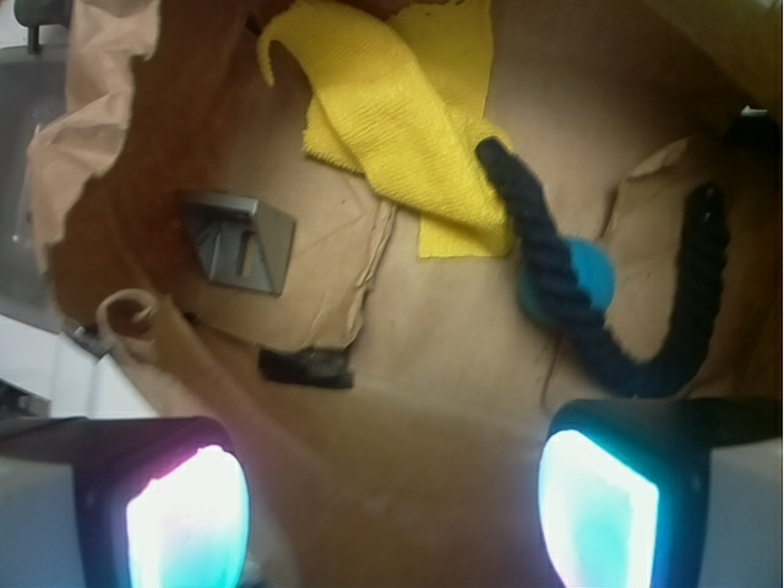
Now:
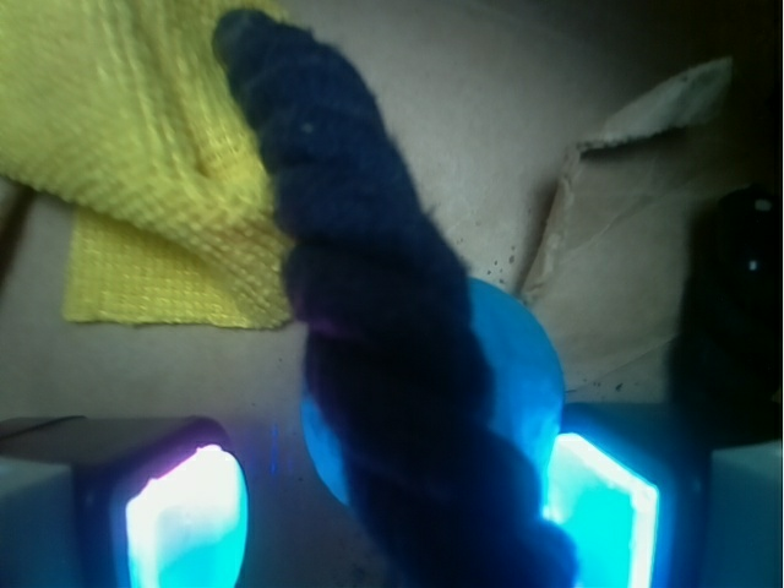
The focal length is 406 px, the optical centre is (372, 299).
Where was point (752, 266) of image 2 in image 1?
[707, 215]
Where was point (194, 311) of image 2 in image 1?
[468, 251]
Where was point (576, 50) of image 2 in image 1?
[625, 126]
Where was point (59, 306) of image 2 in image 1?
[415, 253]
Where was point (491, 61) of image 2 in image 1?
[587, 137]
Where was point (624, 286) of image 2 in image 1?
[648, 229]
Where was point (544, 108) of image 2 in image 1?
[611, 155]
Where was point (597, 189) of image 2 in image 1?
[634, 190]
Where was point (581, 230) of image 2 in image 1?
[628, 207]
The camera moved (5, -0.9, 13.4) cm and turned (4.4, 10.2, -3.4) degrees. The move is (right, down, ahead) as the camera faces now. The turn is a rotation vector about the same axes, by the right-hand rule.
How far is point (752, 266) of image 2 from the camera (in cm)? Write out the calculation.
Match in image 1: (707, 215)
Lens distortion: too large to triangulate
Depth ≈ 7.0 cm
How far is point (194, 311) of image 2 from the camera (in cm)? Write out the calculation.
Match in image 1: (468, 251)
Lens distortion: small
Without the rotation = (468, 251) rotated by (-4.4, -10.2, 3.4) degrees = (395, 287)
Disparity in x = 395 − 194 = 201 px
Pixels from centre = 395 − 372 = 23 px
Depth = (focal length × move right − pixels from centre × move ahead) / disparity = (406 × 5 − 23 × 13.4) / 201 = (2030 − 308.2) / 201 = 1721.8 / 201 = 8.6 cm
